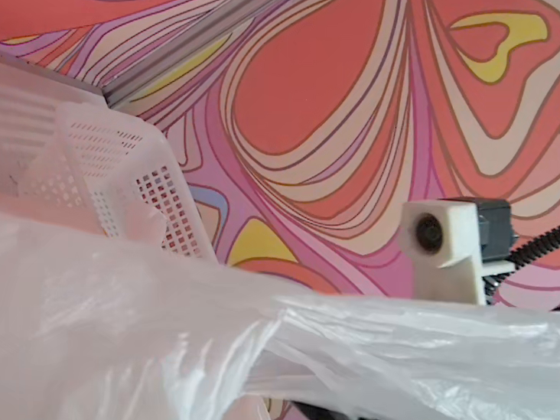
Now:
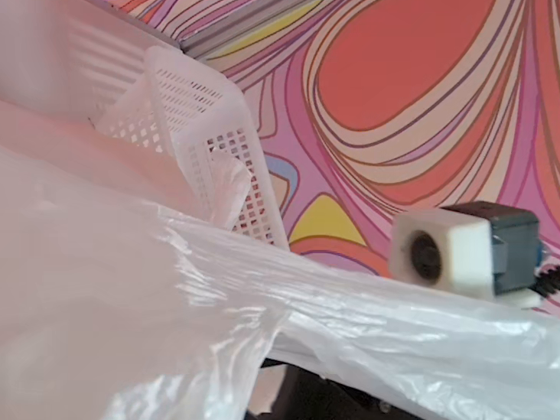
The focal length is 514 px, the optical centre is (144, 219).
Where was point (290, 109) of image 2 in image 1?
[212, 141]
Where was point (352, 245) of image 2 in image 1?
[285, 263]
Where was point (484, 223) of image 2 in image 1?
moved
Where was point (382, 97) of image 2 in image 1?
[293, 121]
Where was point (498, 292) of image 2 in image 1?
moved
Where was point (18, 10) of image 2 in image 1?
out of view
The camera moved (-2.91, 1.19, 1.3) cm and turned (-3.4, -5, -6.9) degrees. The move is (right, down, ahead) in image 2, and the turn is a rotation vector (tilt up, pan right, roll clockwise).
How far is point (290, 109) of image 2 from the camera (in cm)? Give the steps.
Match in image 1: (212, 141)
Lens distortion: small, but non-square pixels can throw off triangulation
Estimated depth ≈ 81.8 cm
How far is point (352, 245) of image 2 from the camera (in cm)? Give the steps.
Match in image 1: (285, 263)
Lens distortion: small
Without the rotation = (285, 263) rotated by (3.4, 5, 6.9) degrees = (329, 253)
Shift in x = 329 − 352 = -23 px
Pixels from centre = 329 − 144 = 185 px
Depth = (focal length × move right − pixels from centre × move ahead) ÷ shift = (514 × (-2.91) − 185 × 1.3) ÷ (-23) = (-1495.74 − 240.5) ÷ (-23) = -1736.24 ÷ (-23) = 75.5 cm
